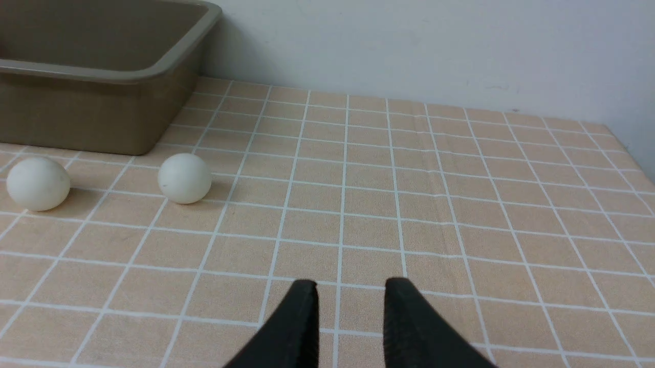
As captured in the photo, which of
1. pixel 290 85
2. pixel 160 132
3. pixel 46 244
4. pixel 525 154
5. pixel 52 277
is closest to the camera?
pixel 52 277

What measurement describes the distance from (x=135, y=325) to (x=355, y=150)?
0.271 metres

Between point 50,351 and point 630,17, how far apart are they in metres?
0.616

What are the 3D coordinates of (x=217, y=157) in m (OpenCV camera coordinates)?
(-0.115, -0.034, 0.444)

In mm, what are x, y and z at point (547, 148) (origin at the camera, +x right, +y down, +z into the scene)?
(234, -49, 522)

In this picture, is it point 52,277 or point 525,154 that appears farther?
point 525,154

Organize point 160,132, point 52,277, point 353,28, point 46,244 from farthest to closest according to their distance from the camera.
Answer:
point 353,28, point 160,132, point 46,244, point 52,277

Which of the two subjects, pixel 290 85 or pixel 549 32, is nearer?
pixel 549 32

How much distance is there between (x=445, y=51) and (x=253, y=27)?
23.0cm

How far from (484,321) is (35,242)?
0.319 m

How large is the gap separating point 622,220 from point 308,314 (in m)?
0.423

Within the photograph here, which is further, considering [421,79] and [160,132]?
[421,79]

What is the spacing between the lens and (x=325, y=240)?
0.364 metres

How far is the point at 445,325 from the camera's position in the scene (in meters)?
0.091

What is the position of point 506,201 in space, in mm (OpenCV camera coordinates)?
(157, 8, 432)

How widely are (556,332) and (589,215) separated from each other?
0.159m

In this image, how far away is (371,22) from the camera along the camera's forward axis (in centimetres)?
53.9

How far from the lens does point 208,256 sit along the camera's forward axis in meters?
0.338

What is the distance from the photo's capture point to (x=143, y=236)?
347mm

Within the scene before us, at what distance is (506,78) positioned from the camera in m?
0.567

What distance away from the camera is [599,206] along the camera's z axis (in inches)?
17.27

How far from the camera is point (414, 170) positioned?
18.07 inches

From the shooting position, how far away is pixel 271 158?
45.2 centimetres
